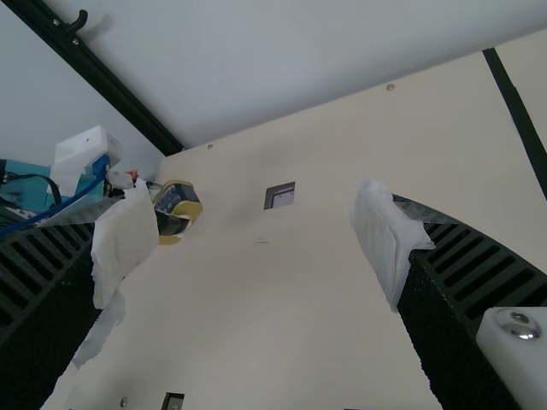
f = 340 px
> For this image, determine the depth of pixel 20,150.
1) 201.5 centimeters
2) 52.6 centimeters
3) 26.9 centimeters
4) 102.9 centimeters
4) 102.9 centimeters
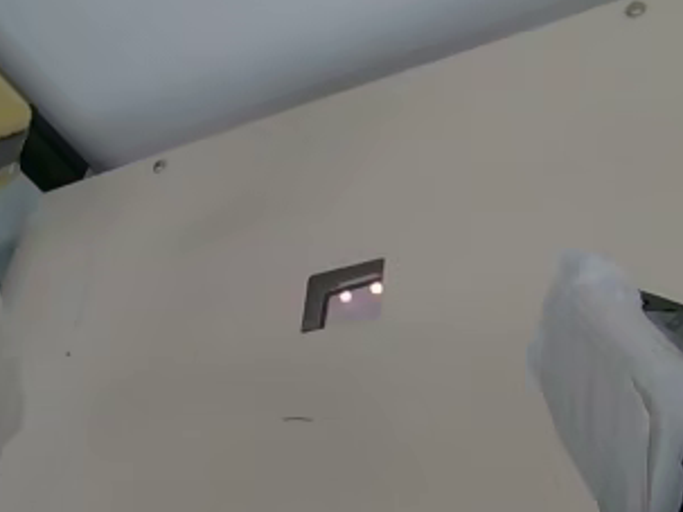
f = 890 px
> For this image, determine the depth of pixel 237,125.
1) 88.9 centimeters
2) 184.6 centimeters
1) 88.9 centimeters
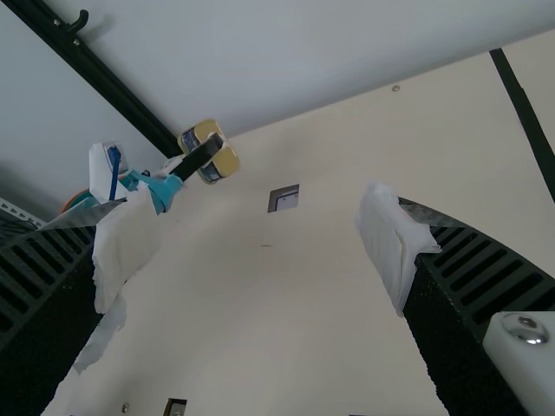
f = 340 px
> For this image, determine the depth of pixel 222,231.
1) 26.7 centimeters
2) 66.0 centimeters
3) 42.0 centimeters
2) 66.0 centimeters
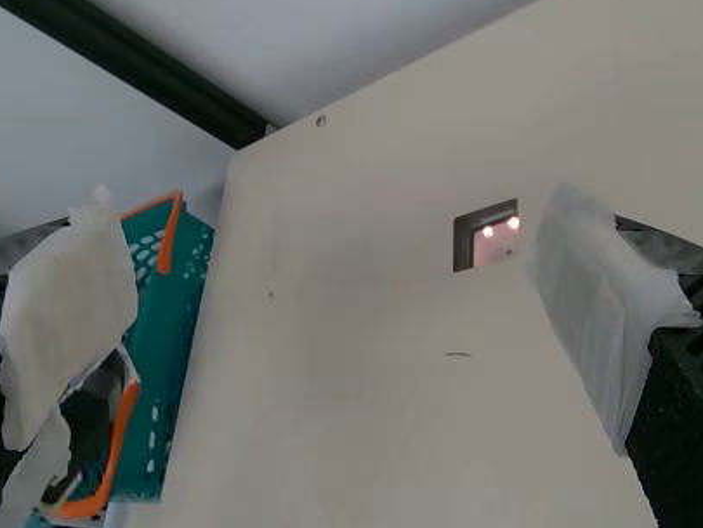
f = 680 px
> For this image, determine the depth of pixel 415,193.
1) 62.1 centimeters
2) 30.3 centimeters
1) 62.1 centimeters
